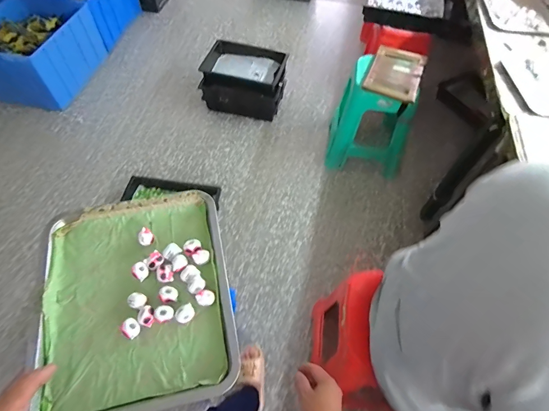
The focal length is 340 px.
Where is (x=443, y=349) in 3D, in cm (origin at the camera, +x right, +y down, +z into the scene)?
(28.2, 24.1, 55.0)

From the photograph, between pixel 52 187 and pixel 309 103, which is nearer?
pixel 52 187

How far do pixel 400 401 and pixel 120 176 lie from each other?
156.5 cm

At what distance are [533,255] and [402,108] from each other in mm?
1107

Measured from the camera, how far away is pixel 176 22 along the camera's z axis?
2421 mm

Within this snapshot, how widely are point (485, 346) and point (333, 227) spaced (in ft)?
3.586

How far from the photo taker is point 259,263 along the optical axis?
1.457 meters

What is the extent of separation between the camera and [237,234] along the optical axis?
1.517 m

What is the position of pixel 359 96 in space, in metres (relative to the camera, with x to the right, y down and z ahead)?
(0.367, -0.467, 1.438)

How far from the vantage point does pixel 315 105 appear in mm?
1935

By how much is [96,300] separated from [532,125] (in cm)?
118.7

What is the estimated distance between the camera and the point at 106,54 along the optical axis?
7.108ft

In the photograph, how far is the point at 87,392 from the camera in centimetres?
42.6

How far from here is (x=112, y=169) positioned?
67.99 inches

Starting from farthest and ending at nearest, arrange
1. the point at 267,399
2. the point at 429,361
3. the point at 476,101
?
the point at 476,101 > the point at 267,399 > the point at 429,361

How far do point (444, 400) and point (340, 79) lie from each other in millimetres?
1849

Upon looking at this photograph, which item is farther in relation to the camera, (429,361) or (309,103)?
(309,103)

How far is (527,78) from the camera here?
3.564 ft

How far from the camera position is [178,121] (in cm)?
188.9

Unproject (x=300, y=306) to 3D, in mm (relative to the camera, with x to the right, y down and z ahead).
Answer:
(108, 408, 1354)

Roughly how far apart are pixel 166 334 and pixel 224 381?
106 mm

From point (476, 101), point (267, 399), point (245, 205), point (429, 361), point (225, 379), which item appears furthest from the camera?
point (476, 101)

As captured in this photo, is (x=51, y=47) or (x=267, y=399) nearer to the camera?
(x=267, y=399)
